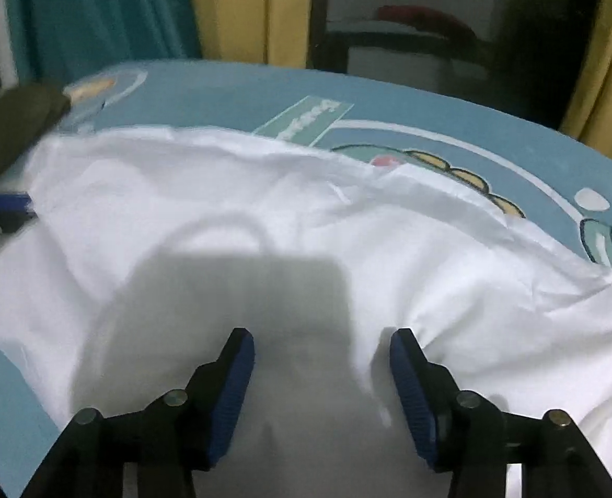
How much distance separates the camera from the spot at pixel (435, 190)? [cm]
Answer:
20
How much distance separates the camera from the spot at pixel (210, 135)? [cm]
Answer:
24
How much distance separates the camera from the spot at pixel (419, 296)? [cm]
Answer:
14
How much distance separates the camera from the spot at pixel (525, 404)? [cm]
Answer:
10
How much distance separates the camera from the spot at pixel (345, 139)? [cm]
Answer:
25
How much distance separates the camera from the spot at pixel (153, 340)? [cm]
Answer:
12
